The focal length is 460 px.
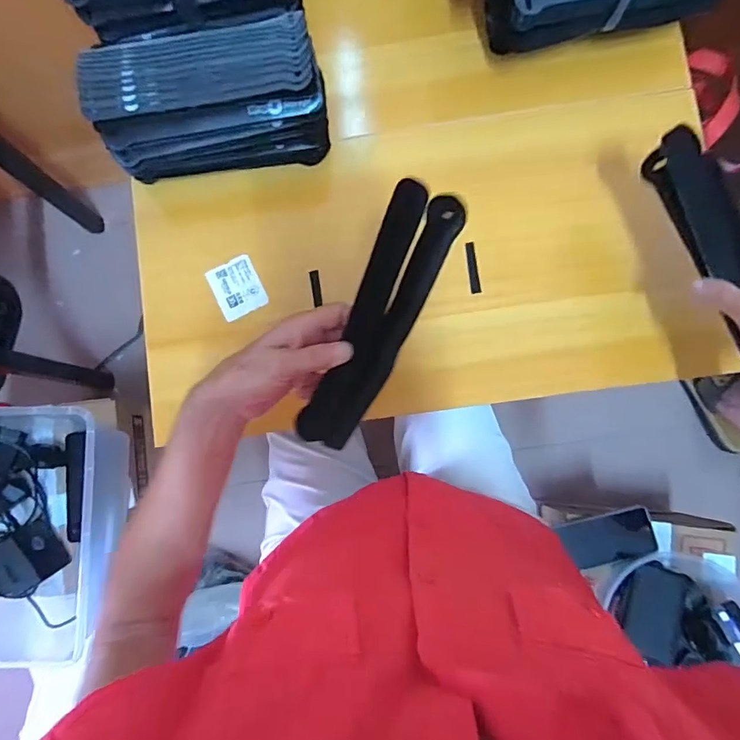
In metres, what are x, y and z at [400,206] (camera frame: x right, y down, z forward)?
(0.021, -0.113, 0.329)

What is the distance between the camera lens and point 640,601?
0.717 metres

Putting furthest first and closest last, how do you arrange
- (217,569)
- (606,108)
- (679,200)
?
(217,569) → (606,108) → (679,200)

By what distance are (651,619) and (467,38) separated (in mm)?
828

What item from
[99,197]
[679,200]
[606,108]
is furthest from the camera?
[99,197]

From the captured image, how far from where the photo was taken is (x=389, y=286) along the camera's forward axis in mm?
339

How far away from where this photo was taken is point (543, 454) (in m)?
0.975

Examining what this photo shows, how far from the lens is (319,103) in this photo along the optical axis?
434 millimetres

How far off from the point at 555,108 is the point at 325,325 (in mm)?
331

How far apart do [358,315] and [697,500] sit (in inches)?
36.67

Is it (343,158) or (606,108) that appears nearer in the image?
(606,108)

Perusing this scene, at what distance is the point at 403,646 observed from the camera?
0.244 meters

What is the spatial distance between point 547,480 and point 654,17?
76.4 centimetres

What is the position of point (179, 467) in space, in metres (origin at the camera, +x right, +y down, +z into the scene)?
(-0.145, 0.075, 0.338)

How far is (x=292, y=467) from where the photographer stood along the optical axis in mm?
537

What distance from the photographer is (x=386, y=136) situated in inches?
21.08

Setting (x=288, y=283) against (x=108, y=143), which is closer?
(x=108, y=143)

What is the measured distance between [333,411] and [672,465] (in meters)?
0.889

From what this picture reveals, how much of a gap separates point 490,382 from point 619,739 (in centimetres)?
37.5

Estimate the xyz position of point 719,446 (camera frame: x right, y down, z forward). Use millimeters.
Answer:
(677, 152, 926)

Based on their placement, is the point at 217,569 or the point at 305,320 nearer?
the point at 305,320

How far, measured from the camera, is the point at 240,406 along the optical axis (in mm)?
333

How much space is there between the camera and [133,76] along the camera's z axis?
40.3 cm
